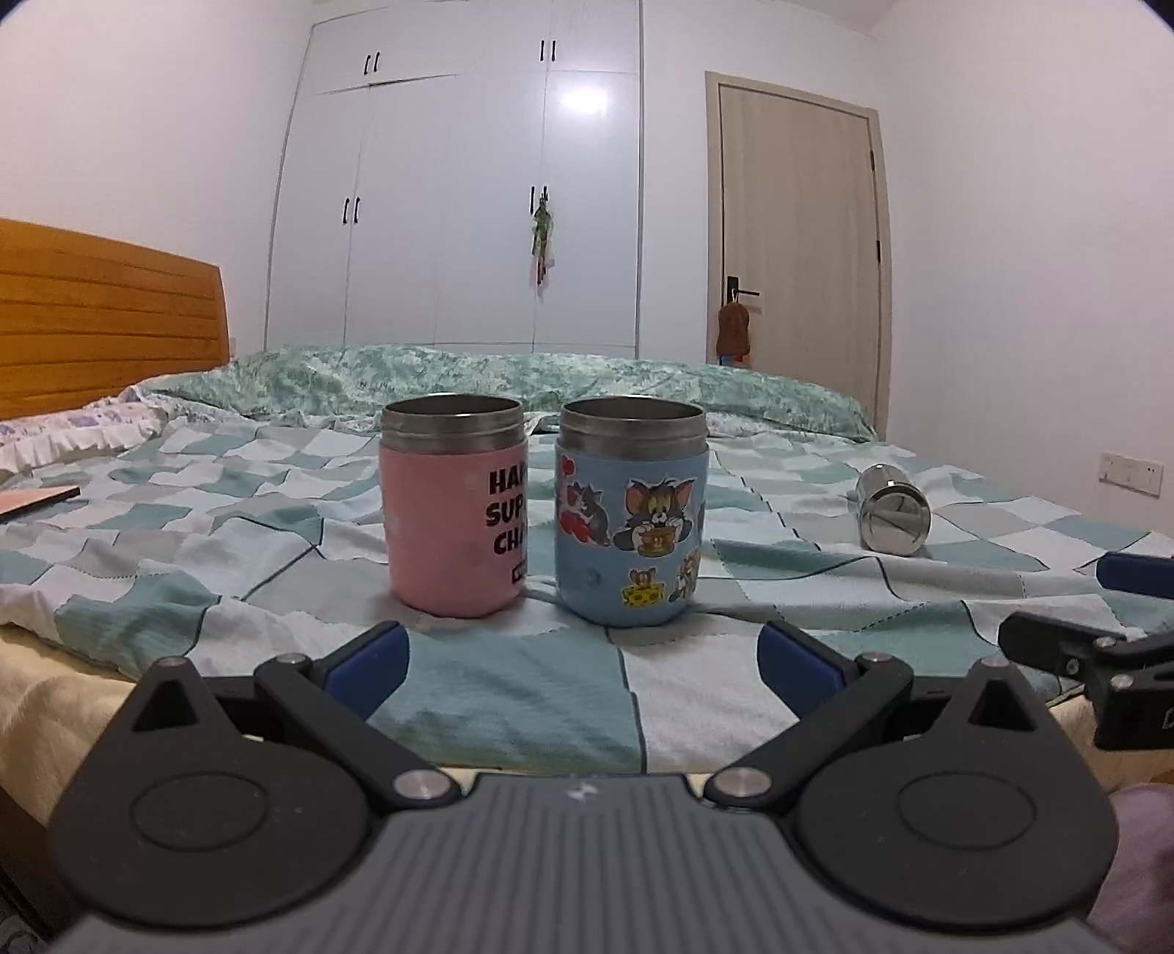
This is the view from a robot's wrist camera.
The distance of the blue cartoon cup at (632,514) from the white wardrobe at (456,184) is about two hundred thirty-five centimetres.
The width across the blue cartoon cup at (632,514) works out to eight centimetres.
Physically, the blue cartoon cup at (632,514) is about thirteen centimetres in length.
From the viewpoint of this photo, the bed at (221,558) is twenty-nine centimetres away.
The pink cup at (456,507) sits twenty-six centimetres from the camera.
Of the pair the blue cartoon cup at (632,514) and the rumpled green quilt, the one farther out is the rumpled green quilt.
